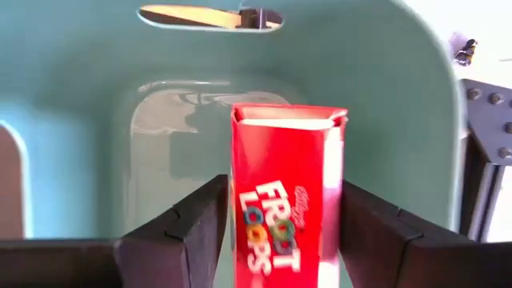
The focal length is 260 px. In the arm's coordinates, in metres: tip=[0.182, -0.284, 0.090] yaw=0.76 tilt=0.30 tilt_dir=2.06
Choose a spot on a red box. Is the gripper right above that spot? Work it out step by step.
Red box: pixel (284, 192)
Going straight down, the gripper lands at: (280, 186)
Gap right in the image ≈ -0.004 m
Gap up in the image ≈ 0.006 m, ignoring height (the point only appears below the landing spot because of the viewpoint)
Image right, in the arm's axes = (cos(yaw), sin(yaw)) = (cos(0.76), sin(0.76)) = (0.725, 0.689)
Image up, in the arm's axes = (-sin(yaw), cos(yaw)) = (-0.689, 0.725)
Move = gap right × image right + gap up × image up = -0.004 × (0.725, 0.689) + 0.006 × (-0.689, 0.725) = (-0.007, 0.002) m
Goal = tip + move = (0.182, -0.284) + (-0.007, 0.002) = (0.175, -0.282) m
Length of the move = √((-0.007)² + 0.002²) = 0.007 m
Lined up (within 0.02 m)? 0.007 < 0.02, so yes
